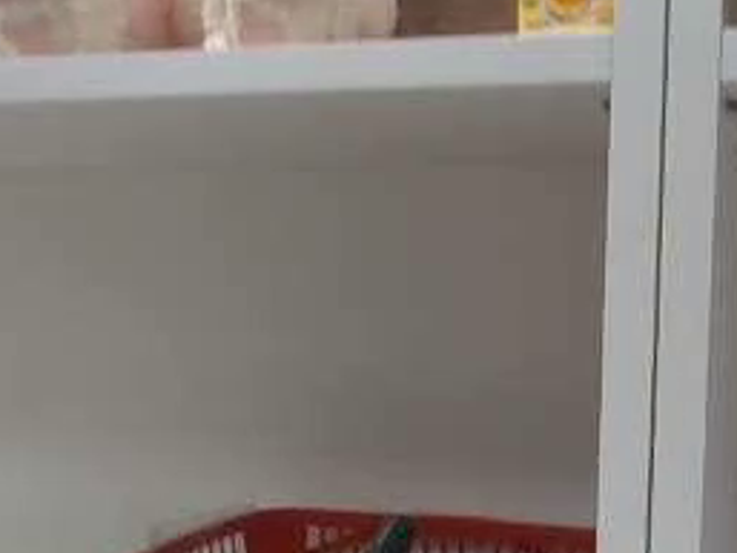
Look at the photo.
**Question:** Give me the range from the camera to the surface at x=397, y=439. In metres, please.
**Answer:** I'd estimate 0.683 m.

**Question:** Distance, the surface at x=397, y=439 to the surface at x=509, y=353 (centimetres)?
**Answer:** Best guess: 8.8 cm.

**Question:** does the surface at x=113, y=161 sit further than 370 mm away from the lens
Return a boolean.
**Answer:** true

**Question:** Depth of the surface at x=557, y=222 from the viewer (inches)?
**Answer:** Around 25.5 in.

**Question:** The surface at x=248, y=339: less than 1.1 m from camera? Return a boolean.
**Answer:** true

